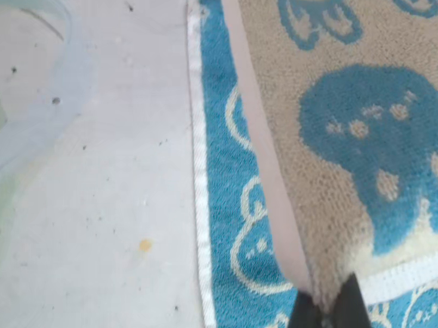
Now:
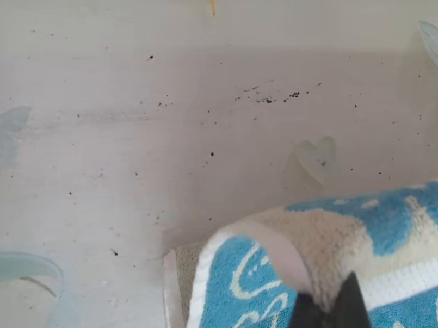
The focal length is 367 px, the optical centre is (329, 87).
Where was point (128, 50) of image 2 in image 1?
out of view
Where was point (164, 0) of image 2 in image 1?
out of view
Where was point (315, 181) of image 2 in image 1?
out of view
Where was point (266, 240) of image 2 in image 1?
moved
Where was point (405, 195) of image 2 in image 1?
moved
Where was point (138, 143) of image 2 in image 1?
out of view
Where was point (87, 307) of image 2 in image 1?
[100, 60]
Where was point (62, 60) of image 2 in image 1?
out of view
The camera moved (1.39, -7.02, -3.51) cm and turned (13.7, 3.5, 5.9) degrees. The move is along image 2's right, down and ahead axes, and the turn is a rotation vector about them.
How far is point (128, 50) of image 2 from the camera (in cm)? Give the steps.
In image 1: out of view, so can't triangulate
Depth by eye: about 22.3 cm
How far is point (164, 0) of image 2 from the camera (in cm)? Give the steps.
In image 1: out of view, so can't triangulate
Depth by eye: about 23.7 cm
